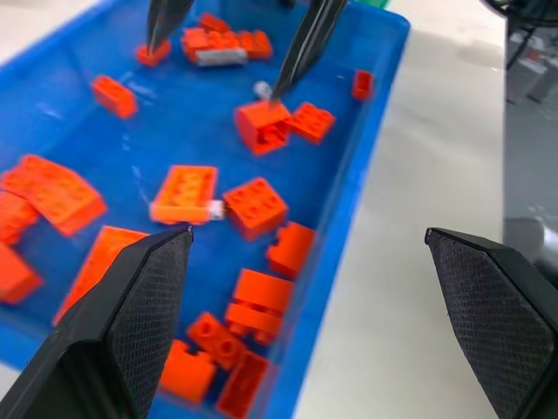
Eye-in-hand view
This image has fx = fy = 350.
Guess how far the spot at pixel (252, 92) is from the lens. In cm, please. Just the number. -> 30.6
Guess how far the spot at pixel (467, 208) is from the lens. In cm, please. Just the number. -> 26.7
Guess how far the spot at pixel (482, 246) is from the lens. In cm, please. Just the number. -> 7.8
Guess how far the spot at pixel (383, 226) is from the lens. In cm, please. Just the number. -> 23.8
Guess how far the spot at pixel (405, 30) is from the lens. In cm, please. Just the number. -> 28.4
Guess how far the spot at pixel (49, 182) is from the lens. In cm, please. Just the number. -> 20.8
